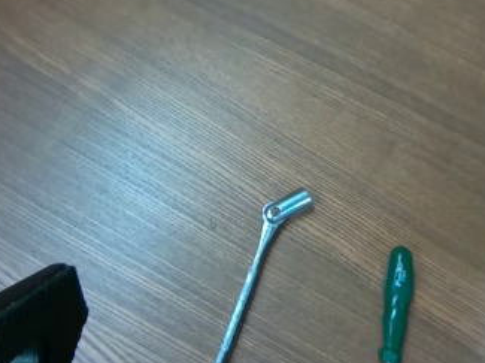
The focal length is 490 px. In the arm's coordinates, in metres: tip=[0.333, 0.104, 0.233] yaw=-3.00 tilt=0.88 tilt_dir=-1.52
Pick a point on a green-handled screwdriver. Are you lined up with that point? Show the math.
Green-handled screwdriver: pixel (399, 280)
Going straight down, the gripper lands at: (271, 317)
Offset right in the picture ≈ 0.086 m
Offset up in the picture ≈ 0.024 m
Picture right, in the arm's axes = (cos(yaw), sin(yaw)) = (cos(-3.00), sin(-3.00)) = (-0.990, -0.141)
Picture up, in the arm's axes = (-sin(yaw), cos(yaw)) = (0.141, -0.990)
Move = offset right × picture right + offset up × picture up = 0.086 × (-0.990, -0.141) + 0.024 × (0.141, -0.990) = (-0.082, -0.036) m
Target = tip + move = (0.333, 0.104) + (-0.082, -0.036) = (0.251, 0.068) m
Length of the move = √((-0.082)² + (-0.036)²) = 0.090 m
Lined up (within 0.02 m)? 0.090 ≥ 0.02, so no
